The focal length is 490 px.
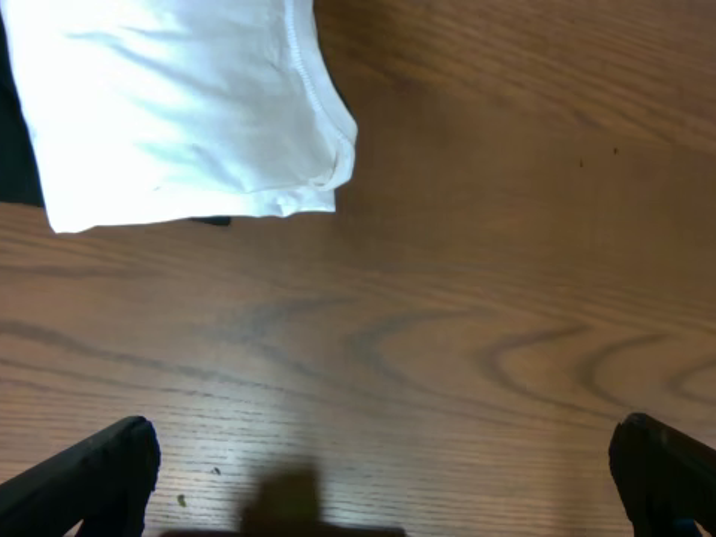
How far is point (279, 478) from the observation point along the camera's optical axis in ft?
1.265

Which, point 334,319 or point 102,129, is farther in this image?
point 334,319

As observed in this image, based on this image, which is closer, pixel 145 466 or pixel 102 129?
pixel 145 466

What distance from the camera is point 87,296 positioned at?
36.6 cm

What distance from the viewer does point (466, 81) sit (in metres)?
0.410

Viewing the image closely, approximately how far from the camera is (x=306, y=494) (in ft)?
1.275

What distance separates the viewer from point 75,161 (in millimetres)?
286

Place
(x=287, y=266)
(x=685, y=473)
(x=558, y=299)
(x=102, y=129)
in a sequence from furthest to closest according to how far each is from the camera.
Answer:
1. (x=558, y=299)
2. (x=287, y=266)
3. (x=102, y=129)
4. (x=685, y=473)

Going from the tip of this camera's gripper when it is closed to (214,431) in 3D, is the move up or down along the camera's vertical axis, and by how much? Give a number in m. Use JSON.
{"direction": "down", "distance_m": 0.092}

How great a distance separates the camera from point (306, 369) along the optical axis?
389 millimetres

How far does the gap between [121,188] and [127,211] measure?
0.014 m

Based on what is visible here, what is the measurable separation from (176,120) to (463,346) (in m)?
0.276

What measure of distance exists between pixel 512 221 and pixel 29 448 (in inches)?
16.22

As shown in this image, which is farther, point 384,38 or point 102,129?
point 384,38

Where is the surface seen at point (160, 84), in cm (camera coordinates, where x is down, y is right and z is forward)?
(-11.0, -11.8, 29.6)

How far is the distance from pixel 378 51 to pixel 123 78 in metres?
0.201

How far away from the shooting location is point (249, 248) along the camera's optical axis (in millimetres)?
383

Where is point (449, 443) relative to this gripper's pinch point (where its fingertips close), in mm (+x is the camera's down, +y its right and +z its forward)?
(115, 73, 311)

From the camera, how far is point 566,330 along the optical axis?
1.387 feet

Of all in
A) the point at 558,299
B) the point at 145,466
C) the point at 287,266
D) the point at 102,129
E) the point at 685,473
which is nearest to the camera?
the point at 685,473

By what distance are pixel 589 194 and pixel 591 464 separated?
0.806 feet

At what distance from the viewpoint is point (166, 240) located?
1.227 feet

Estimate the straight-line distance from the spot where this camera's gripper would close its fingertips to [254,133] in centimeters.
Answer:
26.9

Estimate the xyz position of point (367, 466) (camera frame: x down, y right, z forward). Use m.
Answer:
(0.162, 0.008, 0.396)

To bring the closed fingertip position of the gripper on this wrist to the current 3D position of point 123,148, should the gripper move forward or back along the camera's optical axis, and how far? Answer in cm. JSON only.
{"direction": "forward", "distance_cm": 19.3}

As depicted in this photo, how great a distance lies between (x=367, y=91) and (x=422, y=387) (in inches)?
9.78

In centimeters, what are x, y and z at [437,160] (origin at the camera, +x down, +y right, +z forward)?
(-9.1, 6.8, 40.6)
